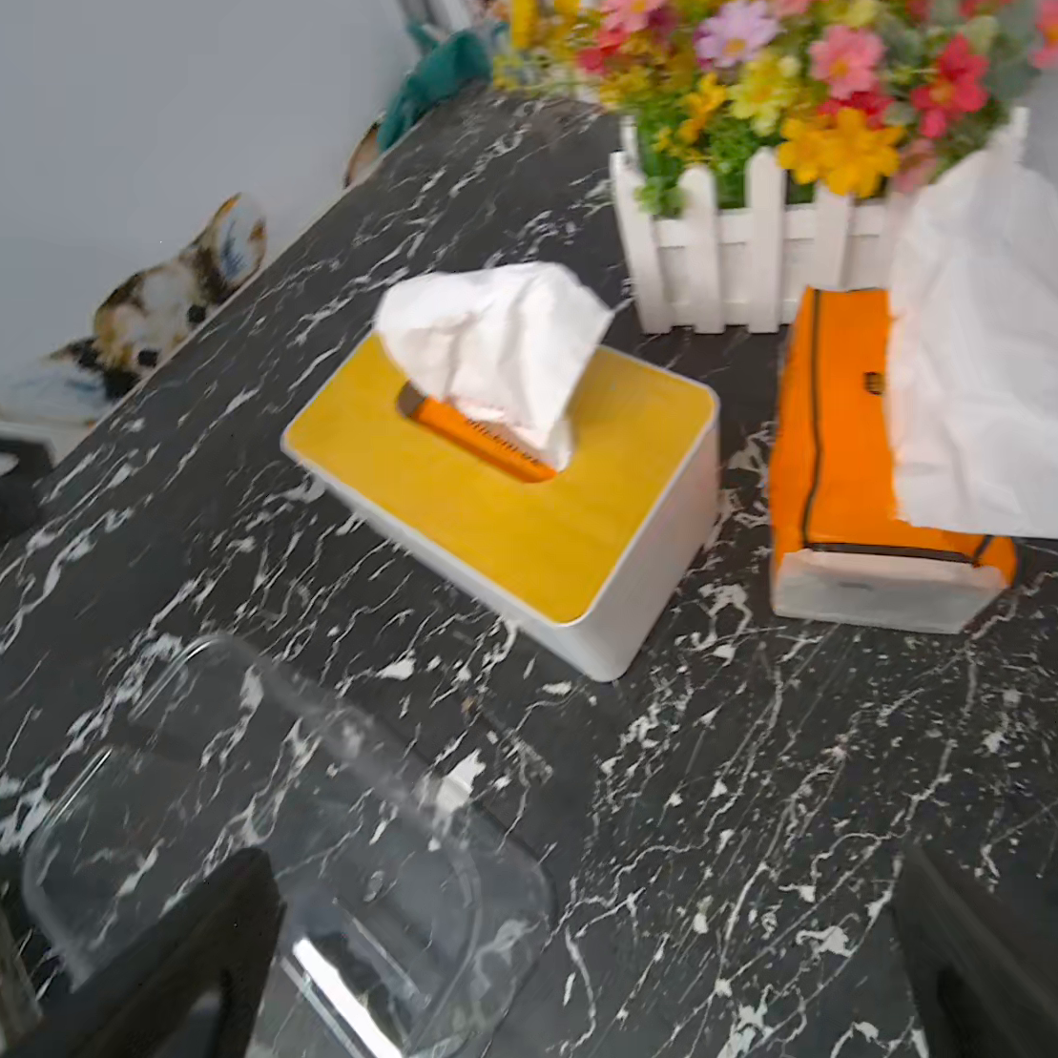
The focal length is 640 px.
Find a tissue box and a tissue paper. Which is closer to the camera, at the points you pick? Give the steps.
Tissue box: pixel (860, 570), depth: about 27.9 cm
Tissue paper: pixel (1026, 439), depth: about 24.9 cm
Compare the depths: 24.9 < 27.9
Closer: tissue paper
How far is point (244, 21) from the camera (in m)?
0.575
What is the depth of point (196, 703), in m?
0.399
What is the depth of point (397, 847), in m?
0.332
